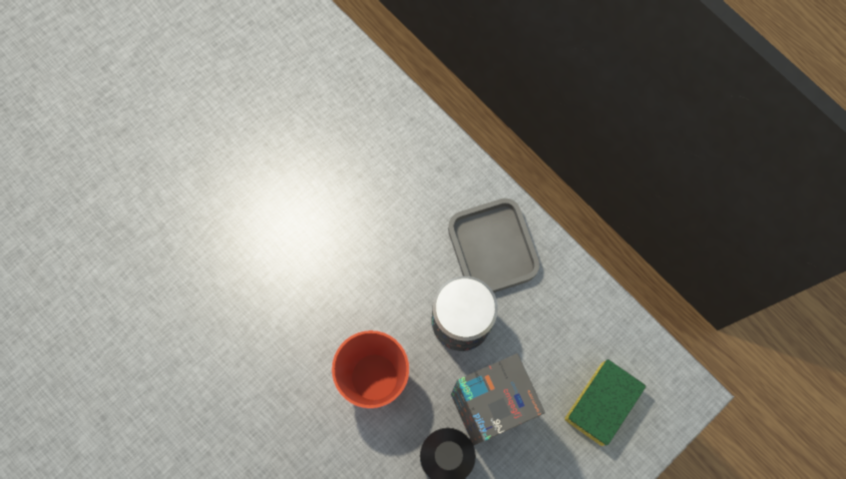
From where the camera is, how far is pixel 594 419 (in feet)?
3.816

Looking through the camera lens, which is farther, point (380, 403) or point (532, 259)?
point (532, 259)

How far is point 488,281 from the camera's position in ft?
4.050

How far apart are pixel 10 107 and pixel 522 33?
803mm

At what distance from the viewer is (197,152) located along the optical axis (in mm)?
1274

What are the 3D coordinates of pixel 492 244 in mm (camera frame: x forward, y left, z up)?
(1245, -87, -7)

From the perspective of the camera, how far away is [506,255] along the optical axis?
4.075 ft

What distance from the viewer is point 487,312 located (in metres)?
1.118

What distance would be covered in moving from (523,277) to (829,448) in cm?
101.3

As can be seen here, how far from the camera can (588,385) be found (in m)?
1.185

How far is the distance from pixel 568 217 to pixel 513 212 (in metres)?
0.770

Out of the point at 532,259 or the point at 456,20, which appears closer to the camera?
the point at 532,259

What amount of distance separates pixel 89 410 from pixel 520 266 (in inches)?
21.85

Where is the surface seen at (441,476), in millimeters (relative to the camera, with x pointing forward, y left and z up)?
(1088, -20, -260)

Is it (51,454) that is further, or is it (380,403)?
(51,454)

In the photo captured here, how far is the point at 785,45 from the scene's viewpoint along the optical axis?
2091 mm

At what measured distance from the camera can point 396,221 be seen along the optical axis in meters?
1.255
